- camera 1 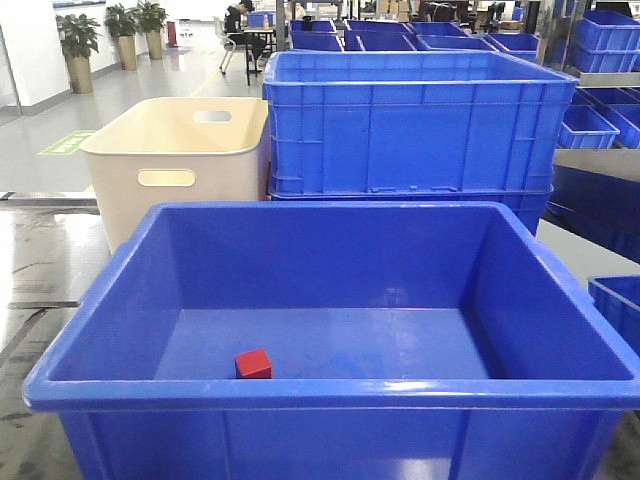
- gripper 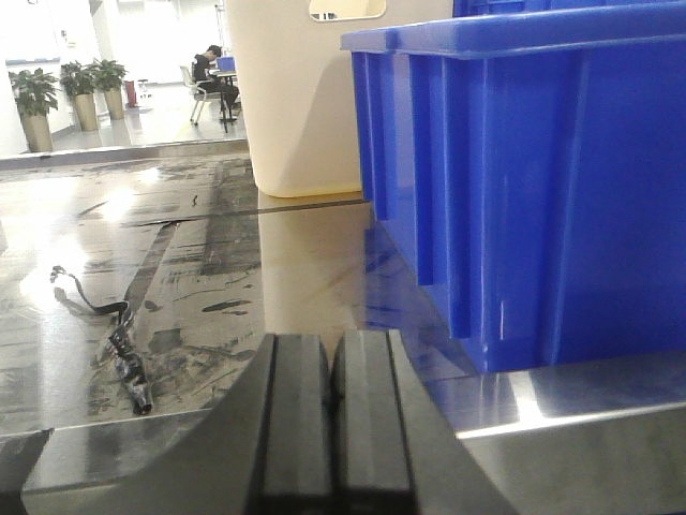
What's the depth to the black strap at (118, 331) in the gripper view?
13.5 in
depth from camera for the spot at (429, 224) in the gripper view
12.5 in
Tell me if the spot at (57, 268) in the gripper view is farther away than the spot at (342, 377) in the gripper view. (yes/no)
yes
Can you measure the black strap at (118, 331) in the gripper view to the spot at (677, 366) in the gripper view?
12.4 in
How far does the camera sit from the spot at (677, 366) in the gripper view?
9.7 in
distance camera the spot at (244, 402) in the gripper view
3.4 in
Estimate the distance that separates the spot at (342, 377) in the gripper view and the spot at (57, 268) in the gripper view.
17.0 in
